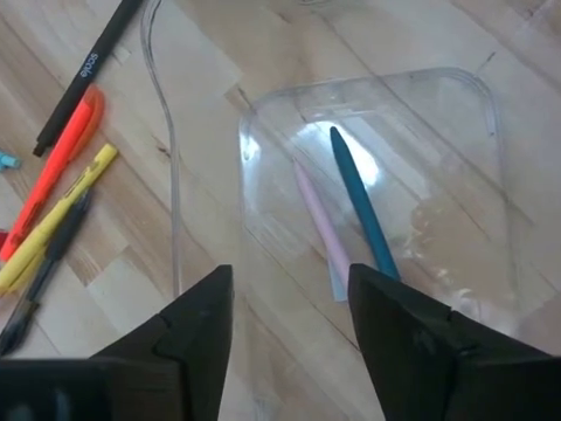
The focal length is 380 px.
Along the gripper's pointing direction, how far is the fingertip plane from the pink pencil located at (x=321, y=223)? 4.4 in forward.
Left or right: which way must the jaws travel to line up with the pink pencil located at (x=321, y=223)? Right, I think.
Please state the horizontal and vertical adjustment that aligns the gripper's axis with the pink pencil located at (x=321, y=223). Shift 1.1 in right and 1.2 in down.
